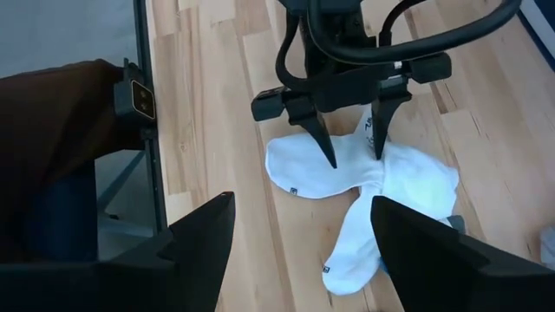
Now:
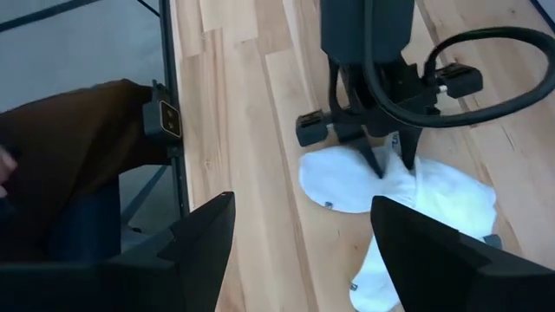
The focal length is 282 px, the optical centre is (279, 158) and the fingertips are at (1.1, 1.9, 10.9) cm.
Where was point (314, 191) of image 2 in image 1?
[281, 176]
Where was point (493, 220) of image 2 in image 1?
[455, 202]
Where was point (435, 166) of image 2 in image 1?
[405, 151]
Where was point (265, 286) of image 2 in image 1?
[240, 269]
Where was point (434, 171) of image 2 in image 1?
[403, 155]
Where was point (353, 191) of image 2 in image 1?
[320, 176]
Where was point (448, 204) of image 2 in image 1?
[414, 188]
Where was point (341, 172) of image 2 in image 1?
[310, 157]
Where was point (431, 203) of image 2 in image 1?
[398, 188]
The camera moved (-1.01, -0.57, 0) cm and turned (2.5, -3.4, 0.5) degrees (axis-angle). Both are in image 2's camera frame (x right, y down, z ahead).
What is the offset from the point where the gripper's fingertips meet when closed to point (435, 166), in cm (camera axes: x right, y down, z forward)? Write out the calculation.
In image 1: (405, 151)
Lens distortion: small
Corrected for the turn = (405, 151) rotated by (-2.5, 3.4, -0.5) degrees = (426, 162)
Parallax in x = 426 - 435 = -9 px, too small to triangulate
Estimated depth ≈ 30.6 cm
Right of the camera ≈ 17.1 cm
Down from the camera ≈ 0.9 cm
Offset = (right, down, depth) - fingertips = (17.1, 0.9, 30.6) - (1.1, 1.9, 10.9) = (16.0, -1.0, 19.7) cm
Between the fingers? no
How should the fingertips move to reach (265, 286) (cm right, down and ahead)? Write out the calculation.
In image 1: (240, 269)
Lens distortion: small
Corrected for the turn = (240, 269) rotated by (-2.5, 3.4, -0.5) degrees = (257, 283)
Parallax in x = 257 - 265 = -8 px, too small to triangulate
Estimated depth ≈ 33.3 cm
Right of the camera = (x - centre x) · depth / focal length = (265 - 279) · 33.3 / 282 = -1.7 cm
Down from the camera = (y - centre y) · depth / focal length = (286 - 158) · 33.3 / 282 = 15.1 cm
Offset = (right, down, depth) - fingertips = (-1.7, 15.1, 33.3) - (1.1, 1.9, 10.9) = (-2.8, 13.2, 22.4) cm
Between the fingers? no
